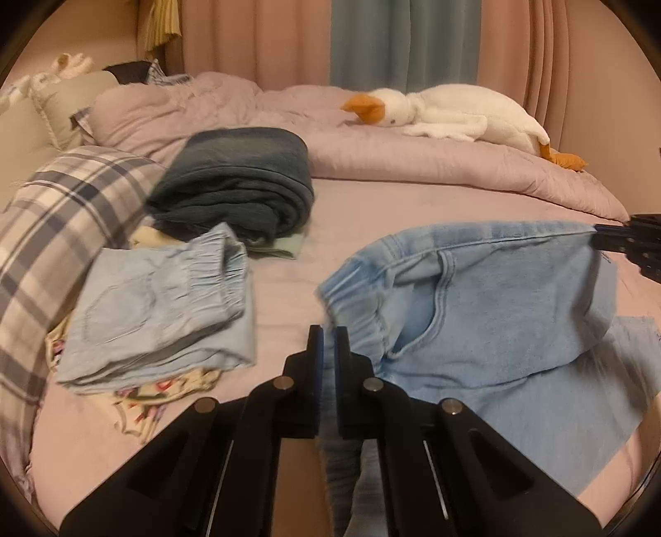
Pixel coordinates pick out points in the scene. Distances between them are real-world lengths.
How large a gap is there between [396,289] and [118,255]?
326 millimetres

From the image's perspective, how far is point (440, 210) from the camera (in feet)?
1.276

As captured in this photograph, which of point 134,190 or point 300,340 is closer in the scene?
point 300,340

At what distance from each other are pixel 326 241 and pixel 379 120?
46.1 centimetres

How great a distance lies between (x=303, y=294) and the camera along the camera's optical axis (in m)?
0.257

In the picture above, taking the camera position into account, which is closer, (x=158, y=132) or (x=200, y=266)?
(x=200, y=266)

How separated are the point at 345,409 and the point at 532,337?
0.221 m

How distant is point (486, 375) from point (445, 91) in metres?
0.780

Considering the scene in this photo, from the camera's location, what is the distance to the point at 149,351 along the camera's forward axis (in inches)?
5.60

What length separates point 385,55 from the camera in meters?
0.834

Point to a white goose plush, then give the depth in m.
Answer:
(450, 114), 0.549 m

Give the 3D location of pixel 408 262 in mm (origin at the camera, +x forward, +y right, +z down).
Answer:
(176, 55, -5)

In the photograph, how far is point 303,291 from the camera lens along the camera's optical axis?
0.854ft

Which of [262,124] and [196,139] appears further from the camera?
[262,124]

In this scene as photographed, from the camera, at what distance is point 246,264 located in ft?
0.811

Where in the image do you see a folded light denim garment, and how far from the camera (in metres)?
(161, 310), 0.172 metres

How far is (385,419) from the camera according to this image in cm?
6.2

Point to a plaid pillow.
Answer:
(54, 223)

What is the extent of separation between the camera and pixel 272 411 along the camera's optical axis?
64 mm

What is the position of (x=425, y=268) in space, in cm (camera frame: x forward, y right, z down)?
(17.5, 6.8, -0.1)
